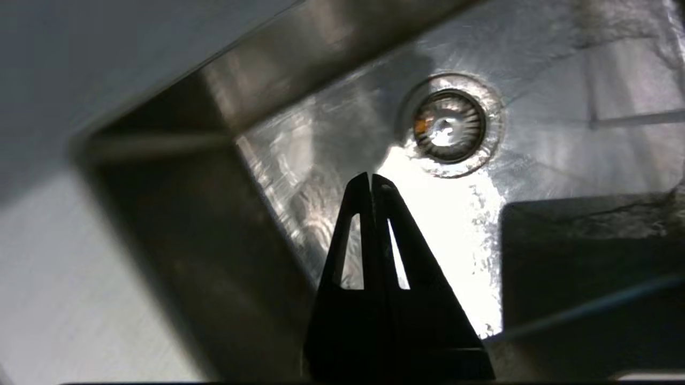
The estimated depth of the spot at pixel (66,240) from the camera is 24.8 centimetres.
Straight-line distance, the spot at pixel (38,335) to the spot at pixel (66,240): 8.6 centimetres.
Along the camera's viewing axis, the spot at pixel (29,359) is 27.1 centimetres out.
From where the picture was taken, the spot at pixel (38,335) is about 26.6 centimetres away.
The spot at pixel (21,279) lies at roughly 26.0 centimetres from the camera.
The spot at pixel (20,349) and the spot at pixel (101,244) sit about 12.3 centimetres from each other.
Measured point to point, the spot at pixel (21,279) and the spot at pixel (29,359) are 6.6 centimetres apart.
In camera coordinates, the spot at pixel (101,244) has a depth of 24.4 centimetres.
